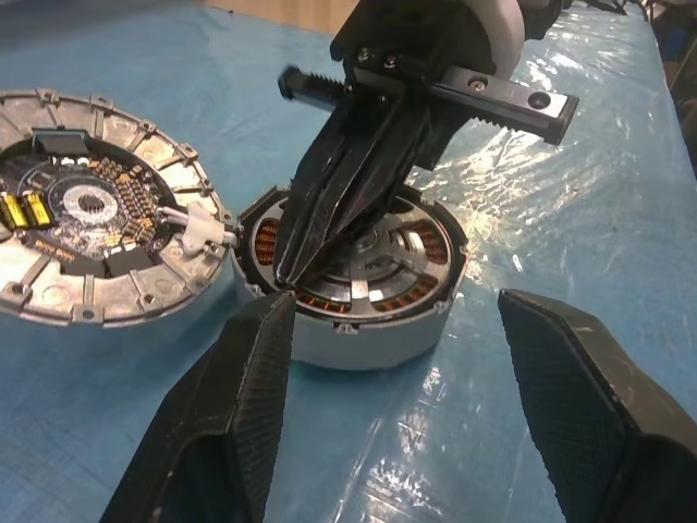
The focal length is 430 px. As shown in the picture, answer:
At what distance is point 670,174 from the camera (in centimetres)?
30.1

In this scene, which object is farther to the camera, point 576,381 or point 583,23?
point 583,23

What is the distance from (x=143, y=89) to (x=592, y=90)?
1.401 ft

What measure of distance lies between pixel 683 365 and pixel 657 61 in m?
0.50

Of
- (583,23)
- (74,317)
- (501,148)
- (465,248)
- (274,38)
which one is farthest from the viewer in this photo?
(583,23)

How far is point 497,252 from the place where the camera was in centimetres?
22.9

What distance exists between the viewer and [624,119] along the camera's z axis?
371 millimetres

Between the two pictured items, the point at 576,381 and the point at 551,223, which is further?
the point at 551,223

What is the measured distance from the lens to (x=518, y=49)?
0.474 feet

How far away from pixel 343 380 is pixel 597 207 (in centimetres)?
20.4

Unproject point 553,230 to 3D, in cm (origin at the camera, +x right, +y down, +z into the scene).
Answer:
(11.7, -2.1, 24.5)

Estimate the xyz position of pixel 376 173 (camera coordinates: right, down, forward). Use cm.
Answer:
(0.8, -3.0, 13.8)

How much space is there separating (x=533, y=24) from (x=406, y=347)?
0.423 feet

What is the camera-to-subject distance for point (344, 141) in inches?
5.65

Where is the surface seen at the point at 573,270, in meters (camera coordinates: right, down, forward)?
(0.116, 0.002, 0.221)

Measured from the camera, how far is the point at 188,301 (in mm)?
136

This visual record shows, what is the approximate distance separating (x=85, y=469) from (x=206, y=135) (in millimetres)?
238

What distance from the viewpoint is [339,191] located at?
0.14 meters

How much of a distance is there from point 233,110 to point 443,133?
0.24 m

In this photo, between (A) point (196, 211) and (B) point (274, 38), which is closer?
(A) point (196, 211)

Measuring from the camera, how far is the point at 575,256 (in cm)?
22.9

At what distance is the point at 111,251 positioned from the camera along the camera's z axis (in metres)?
0.13

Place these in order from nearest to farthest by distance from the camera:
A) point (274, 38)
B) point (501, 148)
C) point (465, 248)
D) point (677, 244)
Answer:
point (465, 248) → point (677, 244) → point (501, 148) → point (274, 38)
